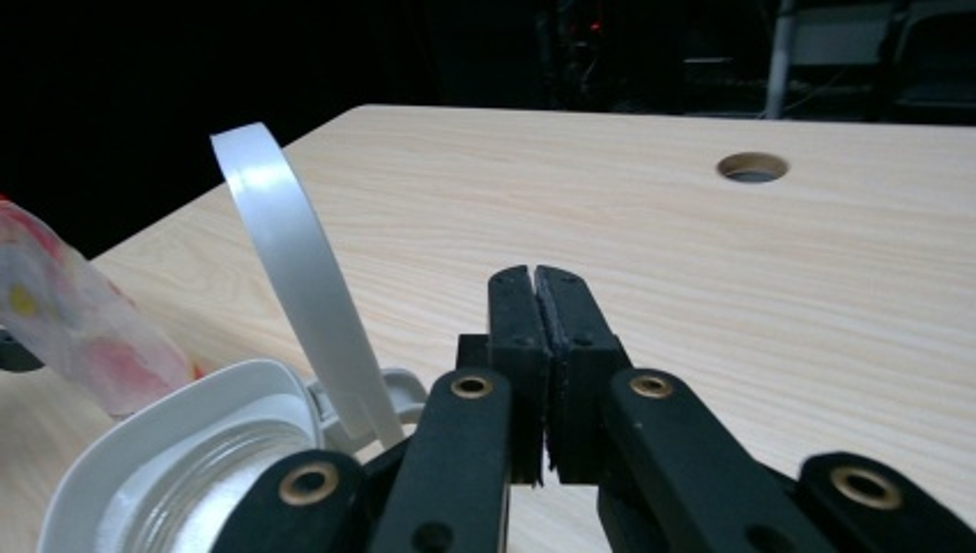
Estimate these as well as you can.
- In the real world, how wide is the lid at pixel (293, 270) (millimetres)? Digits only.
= 12
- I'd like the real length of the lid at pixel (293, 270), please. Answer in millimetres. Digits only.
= 71
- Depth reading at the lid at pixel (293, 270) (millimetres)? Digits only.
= 90
